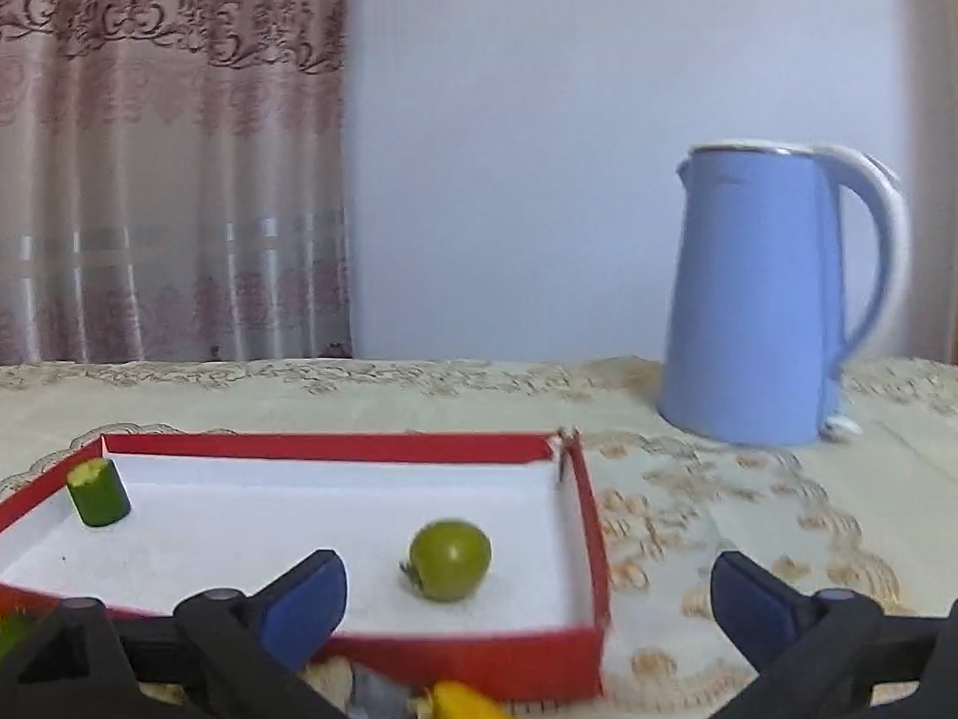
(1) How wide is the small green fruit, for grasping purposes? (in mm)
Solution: 34
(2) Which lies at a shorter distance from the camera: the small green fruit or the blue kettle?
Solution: small green fruit
